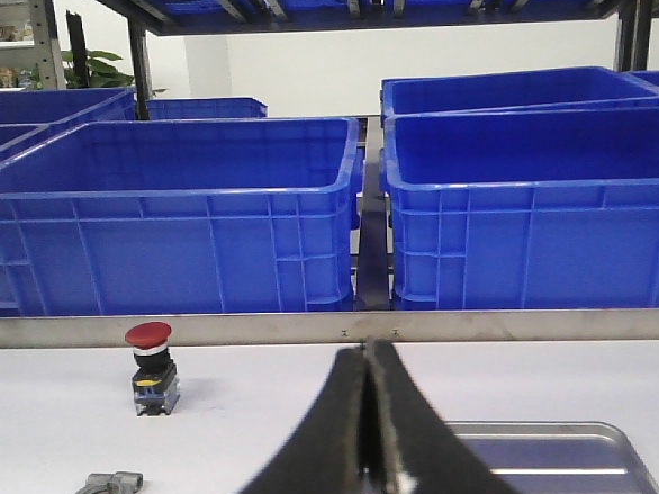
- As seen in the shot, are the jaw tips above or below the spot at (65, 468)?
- In the shot, the jaw tips are above the spot at (65, 468).
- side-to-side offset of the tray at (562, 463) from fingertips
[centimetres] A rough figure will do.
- Just about 15cm right.
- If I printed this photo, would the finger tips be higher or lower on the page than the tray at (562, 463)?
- The finger tips are higher in the photo.
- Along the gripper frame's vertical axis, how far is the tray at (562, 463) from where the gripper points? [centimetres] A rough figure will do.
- Move the gripper 23cm down.
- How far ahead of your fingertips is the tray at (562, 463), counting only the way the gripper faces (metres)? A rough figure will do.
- About 0.23m.
